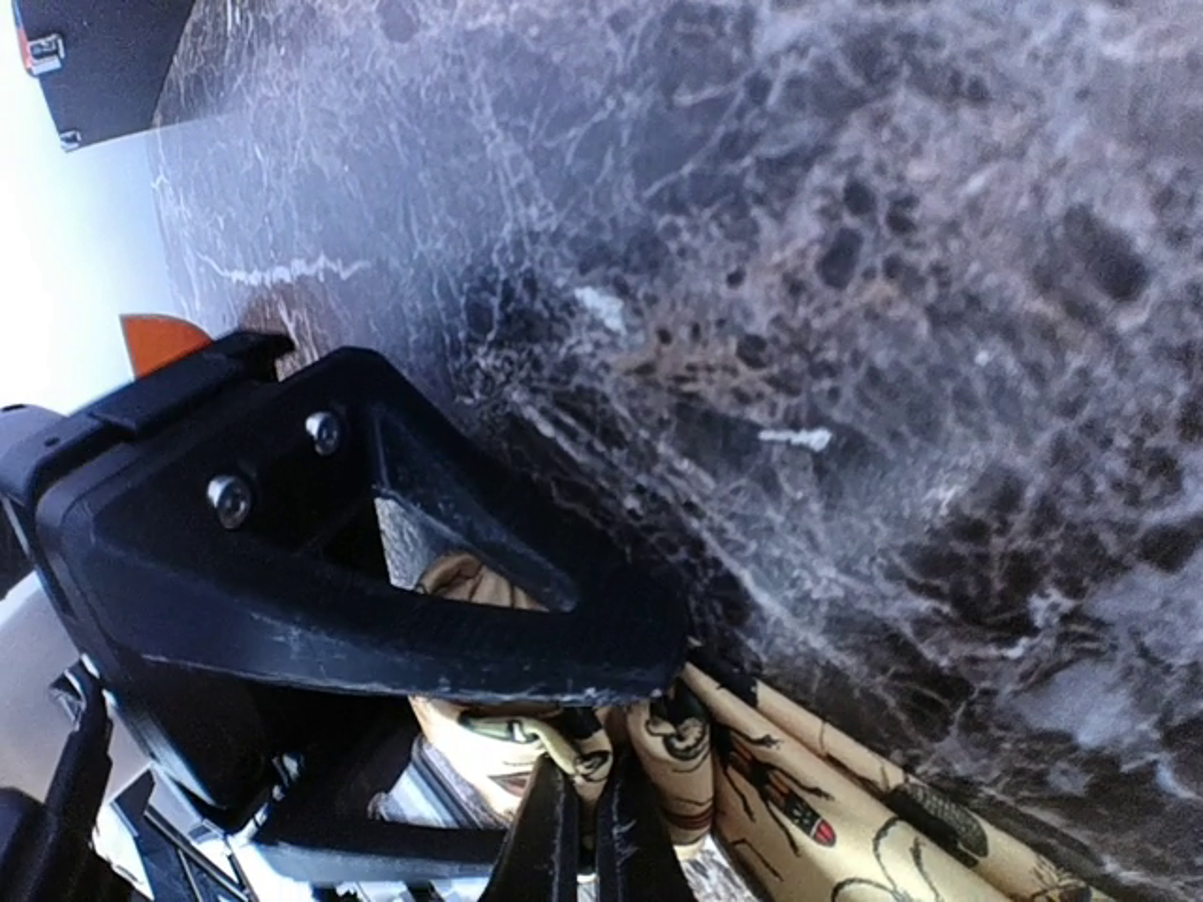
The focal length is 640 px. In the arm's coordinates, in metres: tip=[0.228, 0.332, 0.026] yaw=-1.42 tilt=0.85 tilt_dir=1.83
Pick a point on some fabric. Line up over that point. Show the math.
Fabric: pixel (816, 816)
Going straight down, the gripper lands at: (656, 725)
Error right in the image ~ 0.033 m
Error up in the image ~ 0.014 m (as if seen from straight overhead; perspective puts the point's pixel below the landing spot)
Image right, in the arm's axes = (cos(yaw), sin(yaw)) = (cos(-1.42), sin(-1.42)) = (0.150, -0.989)
Image up, in the arm's axes = (-sin(yaw), cos(yaw)) = (0.989, 0.150)
Move = error right * image right + error up * image up = 0.033 * (0.150, -0.989) + 0.014 * (0.989, 0.150) = (0.019, -0.031) m
Goal = tip + move = (0.228, 0.332) + (0.019, -0.031) = (0.247, 0.301) m
Length of the move = sqrt(0.019**2 + (-0.031)**2) = 0.036 m
Lined up before the move (within 0.02 m)? 0.036 >= 0.02, so no
